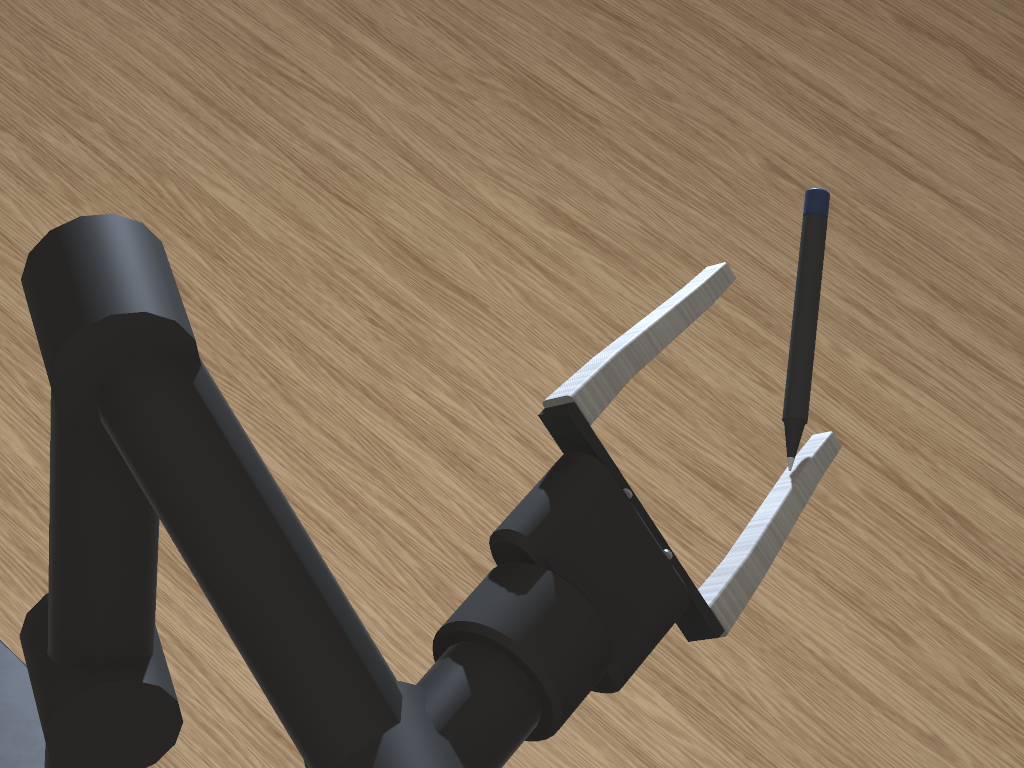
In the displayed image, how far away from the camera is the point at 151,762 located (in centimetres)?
144.3

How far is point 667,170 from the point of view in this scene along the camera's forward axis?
373.3 cm

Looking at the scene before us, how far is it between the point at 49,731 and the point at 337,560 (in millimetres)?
1704

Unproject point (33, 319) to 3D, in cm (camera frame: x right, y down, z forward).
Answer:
(-20.2, -2.7, 131.1)

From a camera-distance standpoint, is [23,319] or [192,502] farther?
[23,319]

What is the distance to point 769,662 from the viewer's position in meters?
3.075

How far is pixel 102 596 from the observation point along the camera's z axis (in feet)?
4.537

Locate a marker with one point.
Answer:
(805, 318)

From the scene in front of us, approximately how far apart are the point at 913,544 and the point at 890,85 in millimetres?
892

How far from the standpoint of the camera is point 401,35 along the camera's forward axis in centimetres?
389.7

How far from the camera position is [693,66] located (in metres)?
3.924

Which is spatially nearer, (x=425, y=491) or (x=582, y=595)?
(x=582, y=595)

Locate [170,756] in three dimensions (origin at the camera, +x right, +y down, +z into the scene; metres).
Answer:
(-0.316, 0.344, 2.875)

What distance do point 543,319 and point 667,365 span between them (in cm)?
15.1

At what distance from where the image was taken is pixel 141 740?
4.699 feet

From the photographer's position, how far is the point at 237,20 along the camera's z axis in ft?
12.722

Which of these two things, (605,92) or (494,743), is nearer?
(494,743)

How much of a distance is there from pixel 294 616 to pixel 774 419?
2.157m
